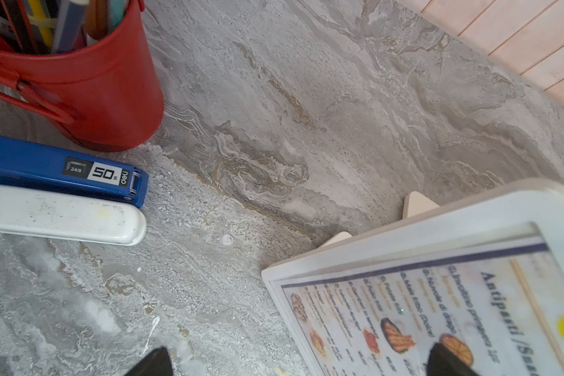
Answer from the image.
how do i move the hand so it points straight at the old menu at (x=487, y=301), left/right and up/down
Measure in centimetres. Right by 8 cm and up by 0 cm
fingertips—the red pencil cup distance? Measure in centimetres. Around 18 cm
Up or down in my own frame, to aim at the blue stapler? Up
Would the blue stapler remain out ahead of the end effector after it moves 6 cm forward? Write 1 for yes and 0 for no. 1
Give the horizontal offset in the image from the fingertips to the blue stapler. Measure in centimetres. Left by 14 cm
